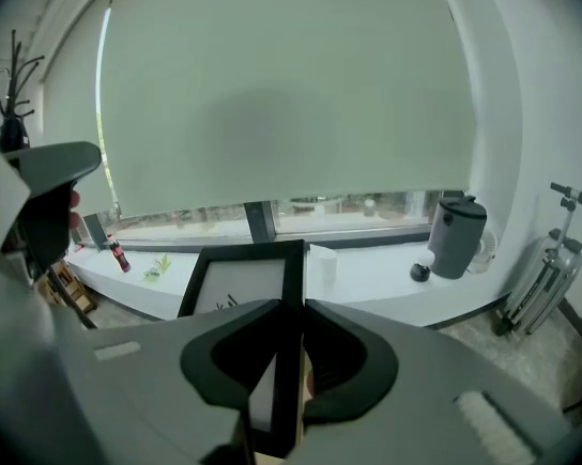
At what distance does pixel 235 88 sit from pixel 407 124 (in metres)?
0.538

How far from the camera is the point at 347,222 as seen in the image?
772 millimetres

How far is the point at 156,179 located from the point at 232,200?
36.1 centimetres

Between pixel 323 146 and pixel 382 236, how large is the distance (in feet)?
1.585

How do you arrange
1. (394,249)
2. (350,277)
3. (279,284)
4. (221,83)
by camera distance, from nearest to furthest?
(279,284) → (221,83) → (350,277) → (394,249)

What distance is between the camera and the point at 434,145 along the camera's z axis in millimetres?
385

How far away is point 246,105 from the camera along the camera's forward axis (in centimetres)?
38.9

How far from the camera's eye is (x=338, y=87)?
344 mm

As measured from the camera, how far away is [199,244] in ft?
2.602

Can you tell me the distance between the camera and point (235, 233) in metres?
0.826

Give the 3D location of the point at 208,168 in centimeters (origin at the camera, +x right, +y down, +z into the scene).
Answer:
(-28.7, -21.8, 49.3)

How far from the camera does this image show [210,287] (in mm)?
130

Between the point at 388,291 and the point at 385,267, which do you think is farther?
the point at 385,267

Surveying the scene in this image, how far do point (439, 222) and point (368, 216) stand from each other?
1.122 feet

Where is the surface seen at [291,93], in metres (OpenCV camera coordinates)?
(0.001, -0.395, 0.365)

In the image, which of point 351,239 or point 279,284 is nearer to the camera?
point 279,284

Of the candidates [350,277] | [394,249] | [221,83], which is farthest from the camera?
[394,249]

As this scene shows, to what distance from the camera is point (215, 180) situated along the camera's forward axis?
51.3 cm

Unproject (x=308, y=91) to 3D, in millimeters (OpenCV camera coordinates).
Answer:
(50, -398, 359)

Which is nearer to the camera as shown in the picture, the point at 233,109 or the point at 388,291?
the point at 233,109

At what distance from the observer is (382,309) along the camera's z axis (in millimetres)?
456

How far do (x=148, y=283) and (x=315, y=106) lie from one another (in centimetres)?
98.5

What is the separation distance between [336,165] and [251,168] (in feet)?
0.878
